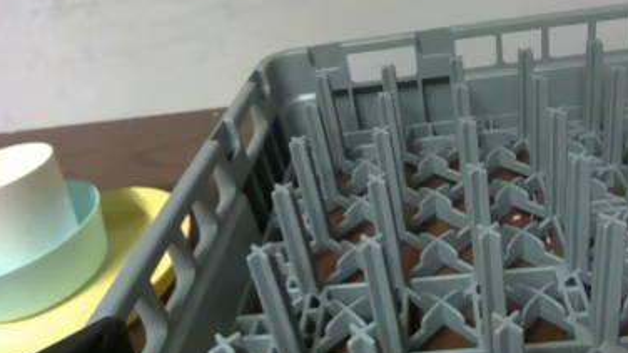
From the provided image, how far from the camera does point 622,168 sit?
0.367 m

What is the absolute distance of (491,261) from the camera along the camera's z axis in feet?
0.788

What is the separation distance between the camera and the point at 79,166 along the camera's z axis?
2.010 ft

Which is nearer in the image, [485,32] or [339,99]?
[485,32]

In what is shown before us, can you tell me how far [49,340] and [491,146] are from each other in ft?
1.135

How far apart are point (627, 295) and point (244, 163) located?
256 millimetres

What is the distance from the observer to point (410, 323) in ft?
0.990

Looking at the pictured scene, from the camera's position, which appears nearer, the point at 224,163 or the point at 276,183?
the point at 224,163

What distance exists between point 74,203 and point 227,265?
0.160 meters

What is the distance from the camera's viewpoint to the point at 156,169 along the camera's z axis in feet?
1.854

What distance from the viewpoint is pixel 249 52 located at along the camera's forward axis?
2.050 ft

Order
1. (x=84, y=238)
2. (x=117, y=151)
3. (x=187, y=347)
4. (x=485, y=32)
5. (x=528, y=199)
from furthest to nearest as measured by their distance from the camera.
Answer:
(x=117, y=151) → (x=485, y=32) → (x=84, y=238) → (x=528, y=199) → (x=187, y=347)

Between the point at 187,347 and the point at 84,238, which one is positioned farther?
the point at 84,238

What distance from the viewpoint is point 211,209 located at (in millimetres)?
337

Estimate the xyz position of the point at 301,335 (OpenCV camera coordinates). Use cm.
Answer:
(-0.5, 8.4, 29.1)

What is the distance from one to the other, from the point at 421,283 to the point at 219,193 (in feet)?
0.457

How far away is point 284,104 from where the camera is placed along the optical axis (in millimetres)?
480

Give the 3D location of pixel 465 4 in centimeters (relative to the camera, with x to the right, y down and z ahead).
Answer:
(15.9, -18.1, 54.8)

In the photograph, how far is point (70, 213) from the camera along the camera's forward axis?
1.353ft

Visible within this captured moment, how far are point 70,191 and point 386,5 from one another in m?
0.347

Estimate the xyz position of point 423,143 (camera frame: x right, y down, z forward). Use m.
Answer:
(0.094, -0.028, 0.453)

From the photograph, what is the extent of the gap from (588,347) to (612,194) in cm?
14.2

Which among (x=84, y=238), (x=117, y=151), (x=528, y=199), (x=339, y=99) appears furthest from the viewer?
(x=117, y=151)
